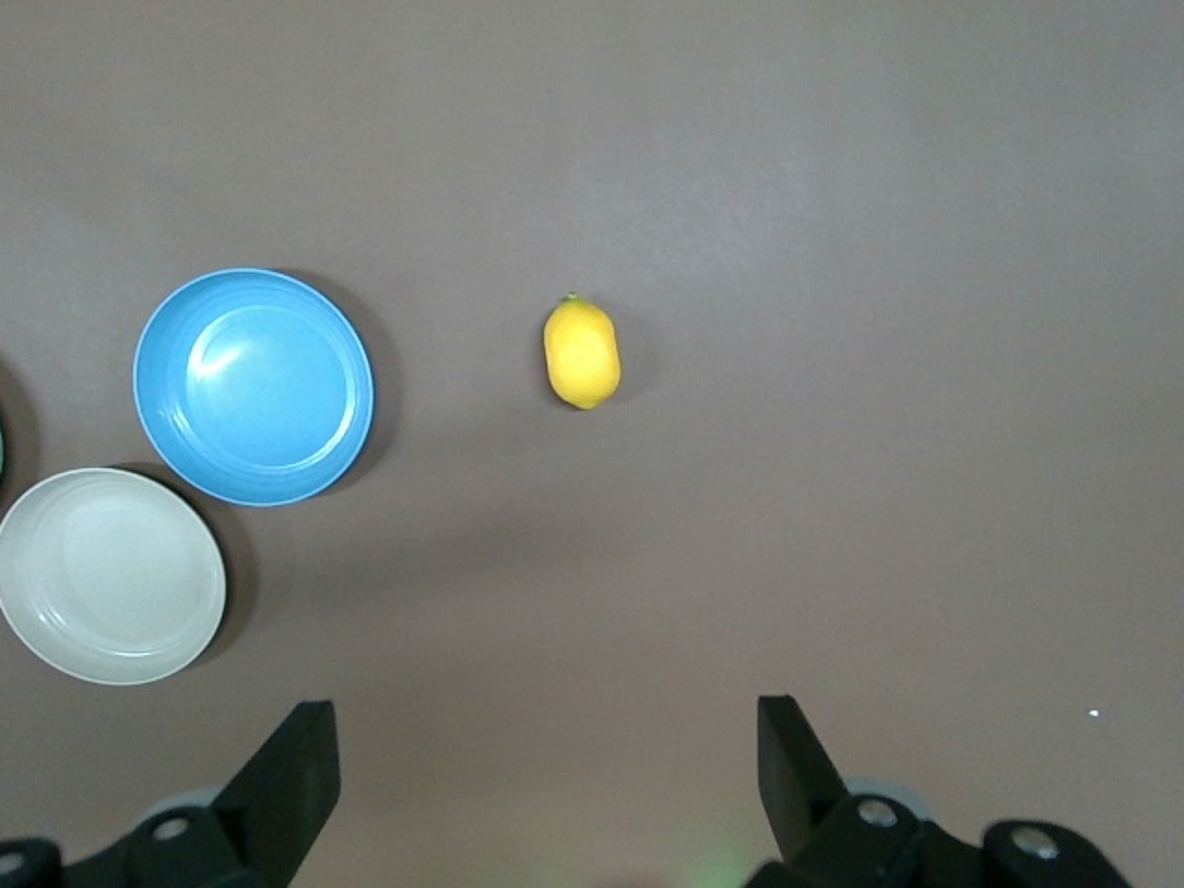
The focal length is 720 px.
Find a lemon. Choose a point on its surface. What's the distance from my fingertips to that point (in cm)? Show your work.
Where the fingertips would meet: pixel (549, 707), depth: about 16.4 cm
Lemon: pixel (578, 332), depth: about 55.7 cm
Forward = object depth - fingertip depth = 55.7 - 16.4 = 39.3 cm
Right of the fingertips: about -0.3 cm
Down from the fingertips: about -14.9 cm
Straight-line distance = sqrt(forward^2 + right^2 + down^2) = sqrt(39.3^2 + (-0.3)^2 + (-14.9)^2) = 42.0 cm
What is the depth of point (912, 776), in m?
0.692
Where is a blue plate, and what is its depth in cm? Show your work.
Location: (252, 383)
Edges: (134, 386), (372, 386)
Size in pixels = 372 - 134 = 238 px
True size: about 19.8 cm
Distance from the camera = focal length * true size / size in pixels = 720 * 19.8 / 238 = 59.9 cm
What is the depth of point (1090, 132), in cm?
58.6
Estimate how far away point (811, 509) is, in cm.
64.2
